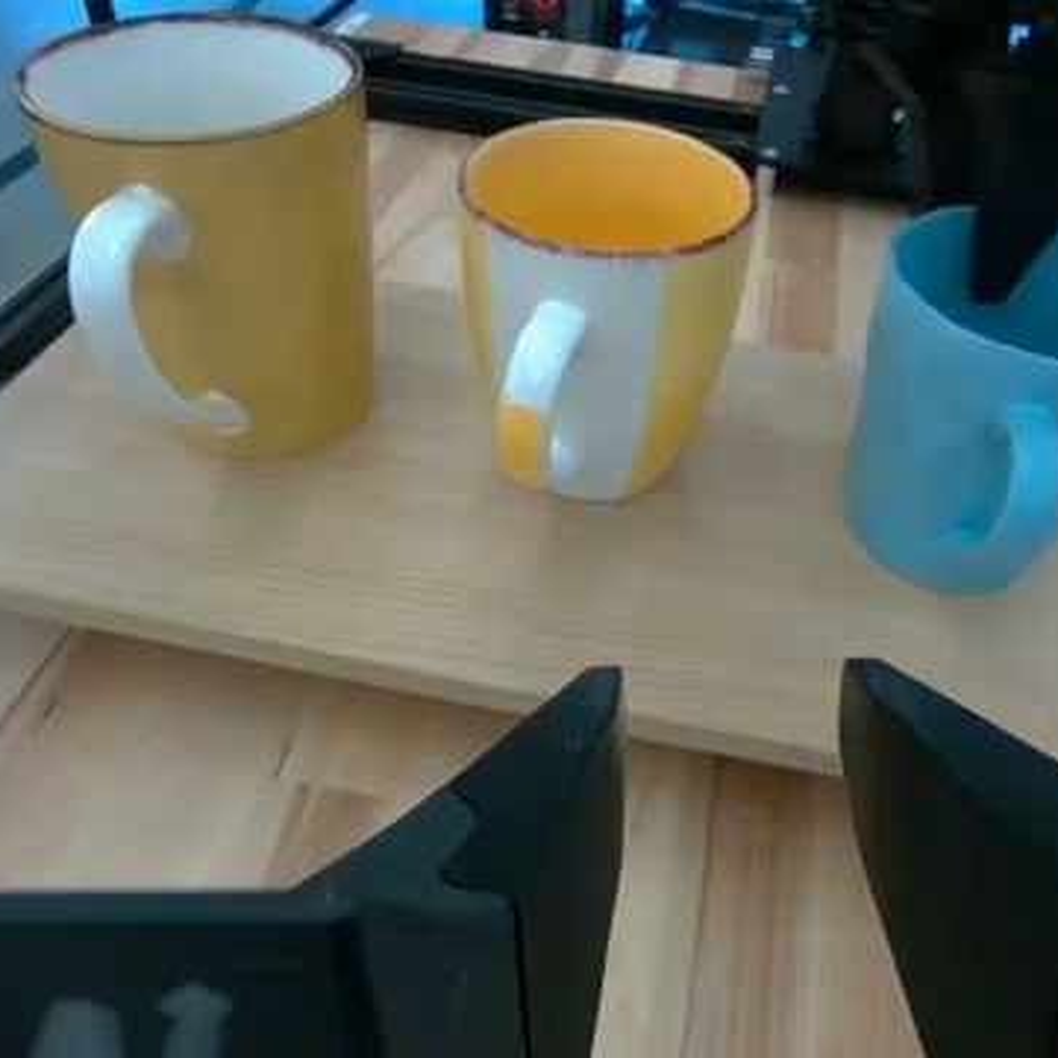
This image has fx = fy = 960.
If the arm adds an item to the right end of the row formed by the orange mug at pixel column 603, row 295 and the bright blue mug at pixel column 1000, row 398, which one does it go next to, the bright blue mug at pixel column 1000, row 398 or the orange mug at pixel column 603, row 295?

the bright blue mug

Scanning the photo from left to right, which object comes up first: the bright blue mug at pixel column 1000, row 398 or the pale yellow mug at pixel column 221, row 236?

the pale yellow mug

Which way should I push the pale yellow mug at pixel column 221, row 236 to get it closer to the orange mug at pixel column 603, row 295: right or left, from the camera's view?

right

